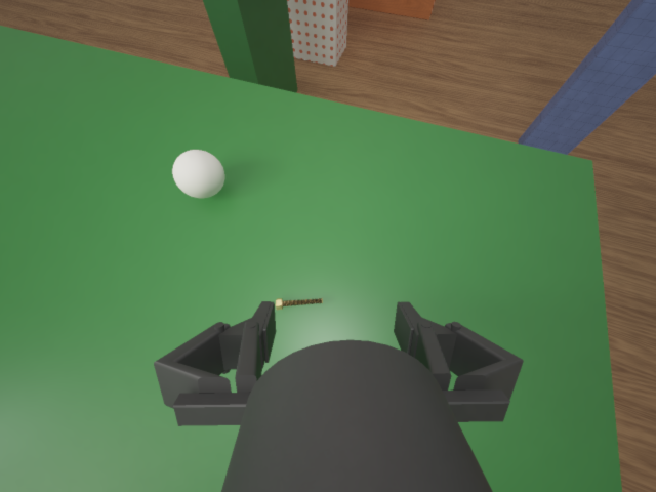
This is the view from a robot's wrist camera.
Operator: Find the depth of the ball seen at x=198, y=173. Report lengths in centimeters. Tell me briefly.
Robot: Estimated at 22.2 cm.
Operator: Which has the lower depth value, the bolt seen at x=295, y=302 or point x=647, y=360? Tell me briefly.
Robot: The bolt seen at x=295, y=302 is nearer the lens.
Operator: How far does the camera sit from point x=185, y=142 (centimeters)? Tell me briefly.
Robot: About 28.8 cm.
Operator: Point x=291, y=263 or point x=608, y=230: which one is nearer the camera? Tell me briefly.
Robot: I'd say point x=291, y=263.
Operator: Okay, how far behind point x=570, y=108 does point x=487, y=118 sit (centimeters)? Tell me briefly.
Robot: by 37.1 cm
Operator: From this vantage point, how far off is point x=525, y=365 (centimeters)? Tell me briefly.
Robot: Estimated at 19.0 cm.
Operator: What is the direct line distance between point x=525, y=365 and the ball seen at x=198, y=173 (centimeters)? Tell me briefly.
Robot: I get 29.4 cm.
